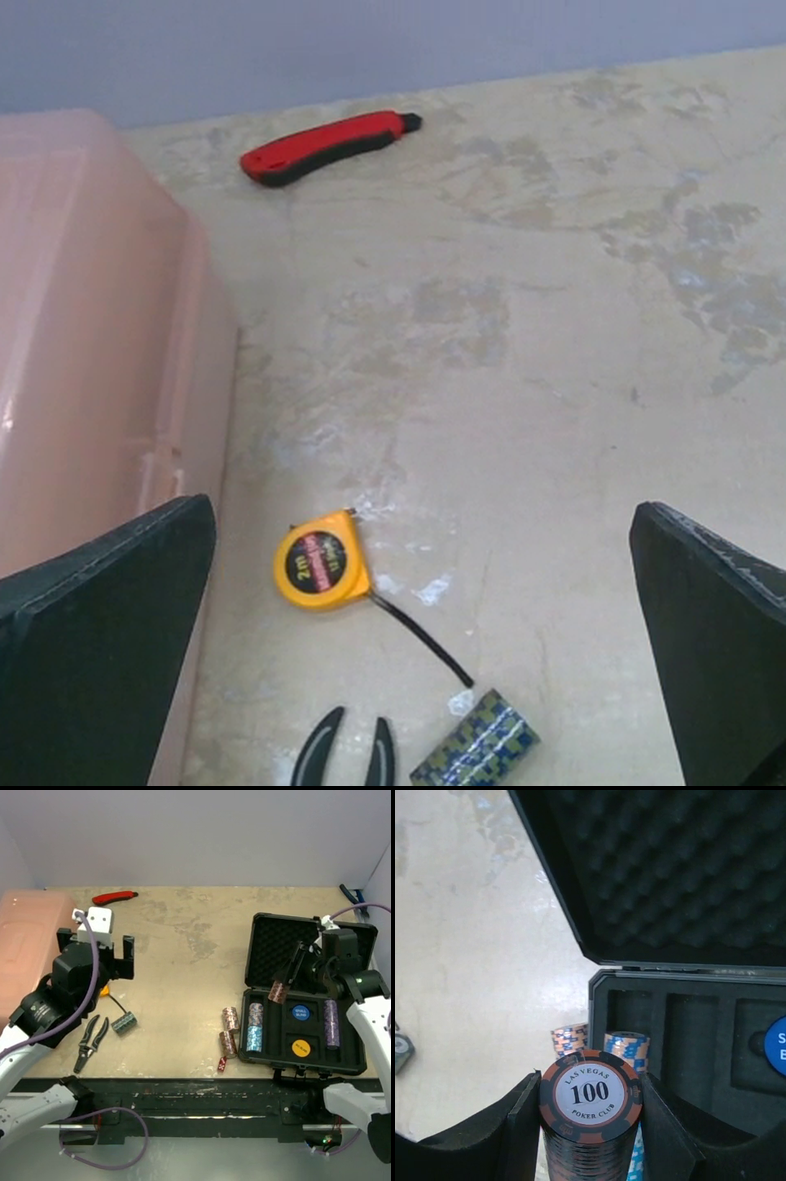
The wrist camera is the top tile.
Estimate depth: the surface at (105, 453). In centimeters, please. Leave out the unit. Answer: 35
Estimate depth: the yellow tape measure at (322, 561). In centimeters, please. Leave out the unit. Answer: 45
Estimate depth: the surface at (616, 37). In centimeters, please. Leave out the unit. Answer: 61
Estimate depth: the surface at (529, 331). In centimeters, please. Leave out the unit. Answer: 52
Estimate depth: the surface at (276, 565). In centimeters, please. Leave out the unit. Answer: 46
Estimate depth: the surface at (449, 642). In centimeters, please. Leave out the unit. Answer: 44
